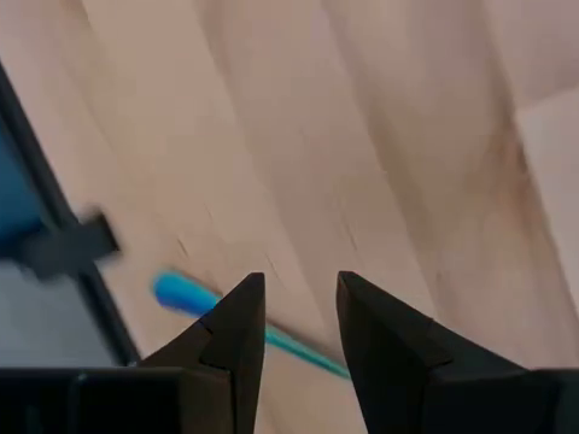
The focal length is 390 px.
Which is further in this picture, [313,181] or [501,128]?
[313,181]

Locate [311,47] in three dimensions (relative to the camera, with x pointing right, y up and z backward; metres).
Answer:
(0.008, 0.063, -0.146)

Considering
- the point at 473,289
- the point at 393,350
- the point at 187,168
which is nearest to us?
the point at 393,350

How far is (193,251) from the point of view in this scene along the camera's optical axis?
0.18m

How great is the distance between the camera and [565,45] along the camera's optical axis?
4.99 inches

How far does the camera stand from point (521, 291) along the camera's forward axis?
0.482 feet

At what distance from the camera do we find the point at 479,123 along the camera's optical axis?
0.452 feet

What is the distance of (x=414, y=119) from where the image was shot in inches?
5.63

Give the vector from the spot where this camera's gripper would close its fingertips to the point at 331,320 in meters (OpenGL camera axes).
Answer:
(0.013, -0.025, -0.060)

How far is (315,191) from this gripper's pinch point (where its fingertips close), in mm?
57

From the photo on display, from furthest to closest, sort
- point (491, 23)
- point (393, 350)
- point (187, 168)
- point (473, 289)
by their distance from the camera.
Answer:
point (187, 168)
point (473, 289)
point (491, 23)
point (393, 350)

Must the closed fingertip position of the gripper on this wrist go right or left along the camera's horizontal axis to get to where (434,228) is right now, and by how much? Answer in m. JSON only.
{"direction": "right", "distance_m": 0.050}

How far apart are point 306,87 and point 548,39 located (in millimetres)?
79

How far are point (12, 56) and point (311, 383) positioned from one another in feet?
0.70

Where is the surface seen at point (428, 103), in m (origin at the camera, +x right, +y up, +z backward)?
(0.049, 0.040, -0.141)

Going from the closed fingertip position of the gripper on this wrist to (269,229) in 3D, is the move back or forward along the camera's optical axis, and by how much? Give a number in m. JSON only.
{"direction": "forward", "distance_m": 0.058}

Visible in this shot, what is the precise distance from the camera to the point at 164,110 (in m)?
0.17

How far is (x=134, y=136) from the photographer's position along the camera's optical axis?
175 mm

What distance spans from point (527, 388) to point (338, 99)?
0.12 m

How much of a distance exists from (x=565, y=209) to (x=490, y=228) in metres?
0.02

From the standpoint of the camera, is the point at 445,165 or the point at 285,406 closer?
the point at 445,165

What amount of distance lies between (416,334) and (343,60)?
4.23 inches

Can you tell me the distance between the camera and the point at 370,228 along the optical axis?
15.6cm

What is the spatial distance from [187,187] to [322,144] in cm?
6.4

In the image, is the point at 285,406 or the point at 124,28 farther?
the point at 285,406

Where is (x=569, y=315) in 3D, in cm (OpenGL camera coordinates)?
(10.0, -3.5, -14.4)

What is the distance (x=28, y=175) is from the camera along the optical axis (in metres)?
0.20
